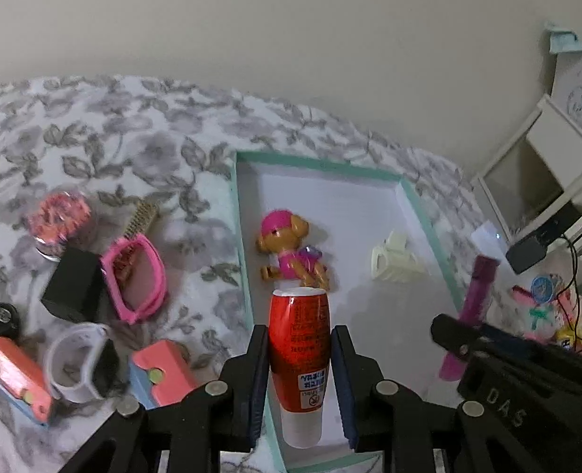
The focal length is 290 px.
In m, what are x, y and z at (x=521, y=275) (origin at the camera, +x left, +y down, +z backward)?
(-0.444, 0.065, -0.424)

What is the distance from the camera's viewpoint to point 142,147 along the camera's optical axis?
0.290m

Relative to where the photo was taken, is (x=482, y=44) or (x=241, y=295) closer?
(x=241, y=295)

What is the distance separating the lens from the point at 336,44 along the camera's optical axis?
1.274 feet

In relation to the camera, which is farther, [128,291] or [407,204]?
[407,204]

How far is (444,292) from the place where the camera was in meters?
0.294

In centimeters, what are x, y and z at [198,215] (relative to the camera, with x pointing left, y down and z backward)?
(8.8, -2.1, -26.3)

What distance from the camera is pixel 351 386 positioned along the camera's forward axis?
0.259 feet

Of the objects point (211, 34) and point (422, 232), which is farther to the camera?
point (211, 34)

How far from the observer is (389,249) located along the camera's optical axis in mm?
278

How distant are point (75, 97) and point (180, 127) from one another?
0.670 ft

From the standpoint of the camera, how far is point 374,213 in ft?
1.118

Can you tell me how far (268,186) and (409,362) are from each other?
230mm

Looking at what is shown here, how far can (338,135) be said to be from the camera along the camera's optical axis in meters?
0.428

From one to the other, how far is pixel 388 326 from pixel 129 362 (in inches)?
8.78

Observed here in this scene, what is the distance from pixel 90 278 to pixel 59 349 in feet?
0.191

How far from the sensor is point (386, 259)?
264 millimetres

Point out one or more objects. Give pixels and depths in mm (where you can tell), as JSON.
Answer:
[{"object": "round pink tin", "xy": [59, 219], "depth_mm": 185}, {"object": "red glue stick", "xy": [299, 351], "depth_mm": 103}, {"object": "white watch", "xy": [80, 363]}, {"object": "floral bedspread", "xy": [120, 134], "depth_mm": 292}, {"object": "black box", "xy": [73, 285], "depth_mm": 161}]
